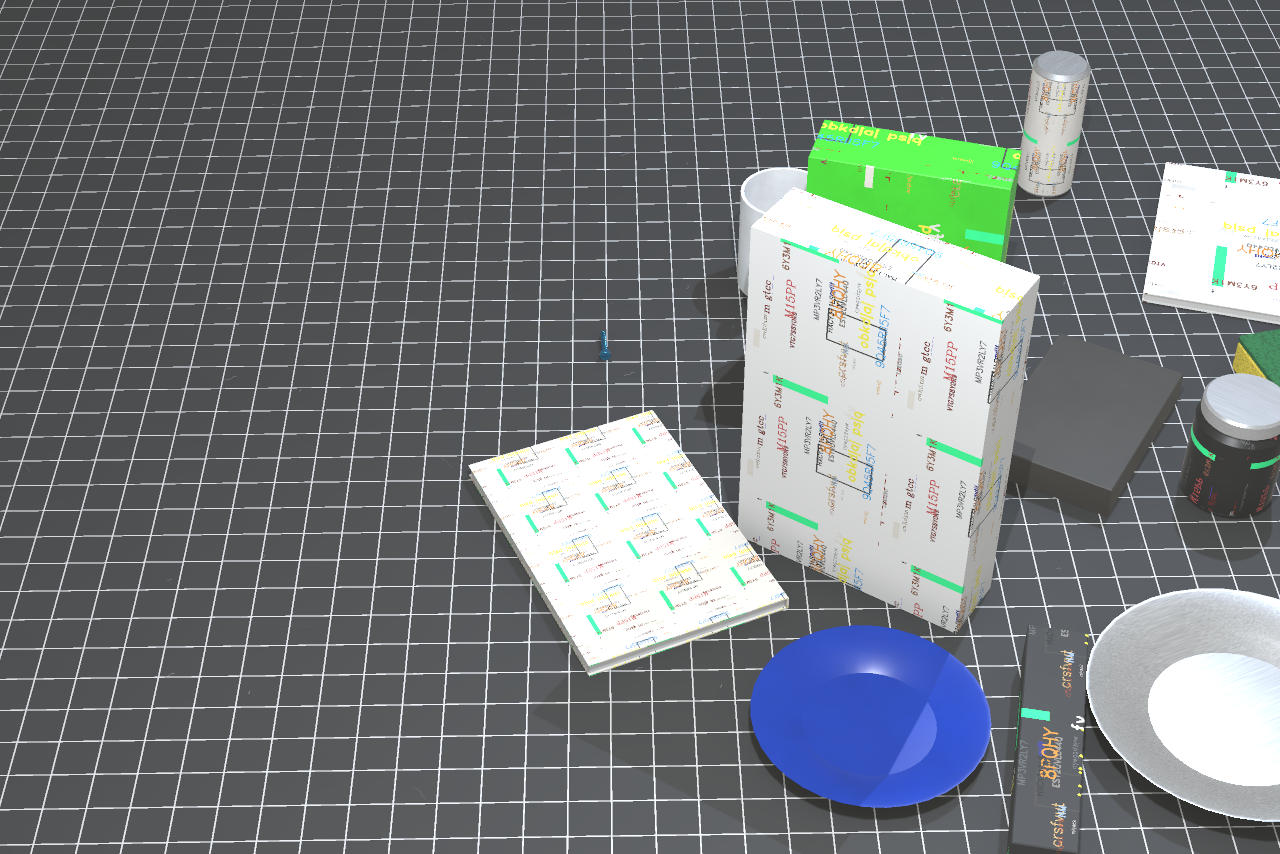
nearest to cam (the point at (x=547, y=218)|the plate at pixel (x=870, y=716))	plate at pixel (x=870, y=716)
the book at pixel (x=625, y=541) distance to camera (m)	1.57
the jar at pixel (x=1234, y=446) z-depth (m)	1.56
farther from viewpoint the point at (x=218, y=73) vs the point at (x=789, y=407)	point at (x=218, y=73)
the point at (x=645, y=628) camera depth (m)	1.50
measured depth of the box at pixel (x=880, y=403) (m)	1.42
